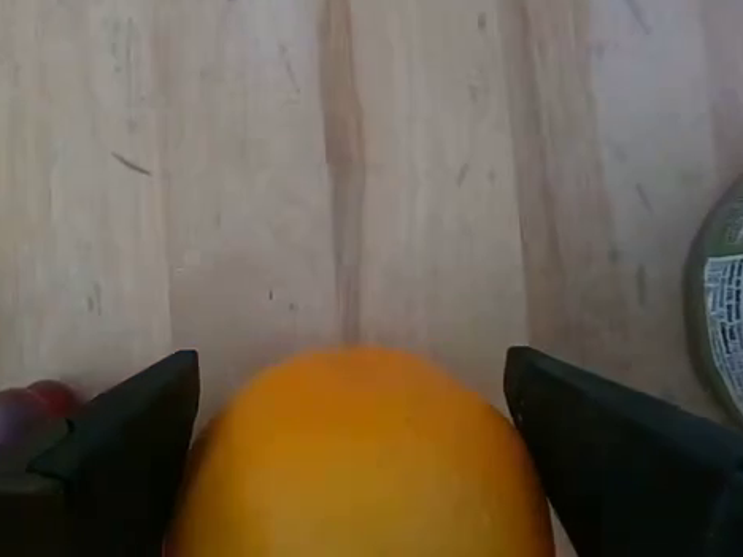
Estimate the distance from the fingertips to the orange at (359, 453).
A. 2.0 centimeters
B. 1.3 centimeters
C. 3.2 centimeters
C. 3.2 centimeters

